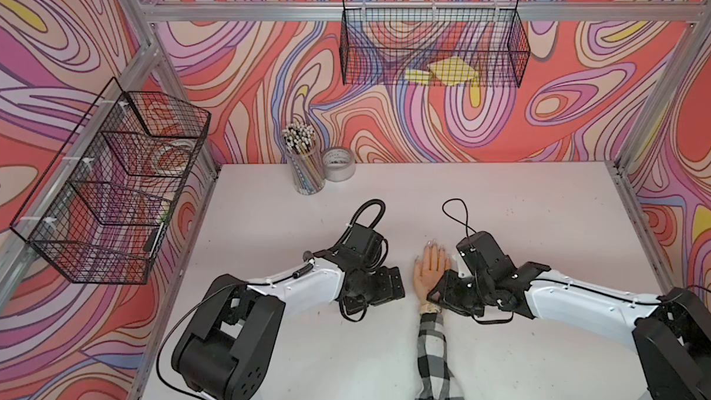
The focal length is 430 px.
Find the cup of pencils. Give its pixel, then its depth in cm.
(306, 164), 108.5 cm
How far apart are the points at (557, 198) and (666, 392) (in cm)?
73.1
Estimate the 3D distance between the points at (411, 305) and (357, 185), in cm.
40.4
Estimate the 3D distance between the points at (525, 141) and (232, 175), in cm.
84.6
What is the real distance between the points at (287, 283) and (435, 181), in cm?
70.7
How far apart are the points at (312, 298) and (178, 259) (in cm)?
64.0
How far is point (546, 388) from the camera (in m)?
0.850
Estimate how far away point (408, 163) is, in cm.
126.5
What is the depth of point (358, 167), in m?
1.242
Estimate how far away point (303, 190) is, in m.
1.150
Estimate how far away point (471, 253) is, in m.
0.724
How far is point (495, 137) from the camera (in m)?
1.210
